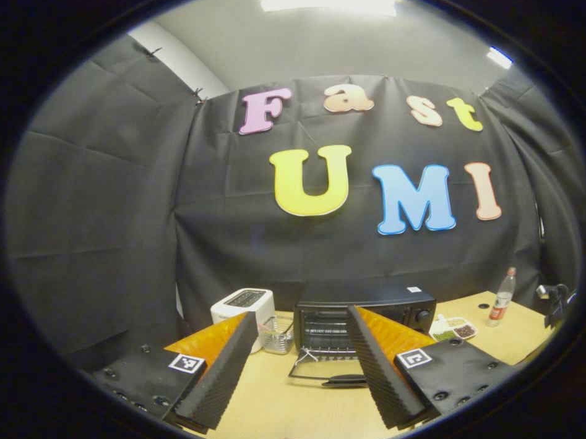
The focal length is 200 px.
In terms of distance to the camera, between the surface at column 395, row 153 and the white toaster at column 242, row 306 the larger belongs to the surface at column 395, row 153.
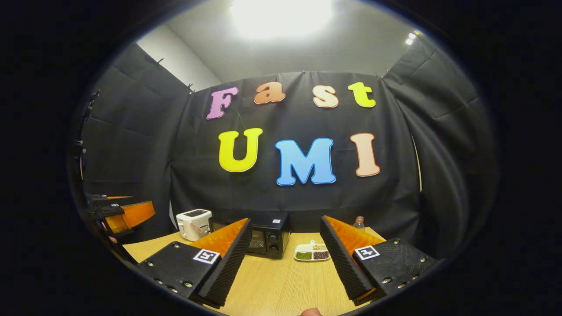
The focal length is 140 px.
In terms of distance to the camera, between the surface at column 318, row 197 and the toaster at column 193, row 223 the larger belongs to the surface at column 318, row 197.
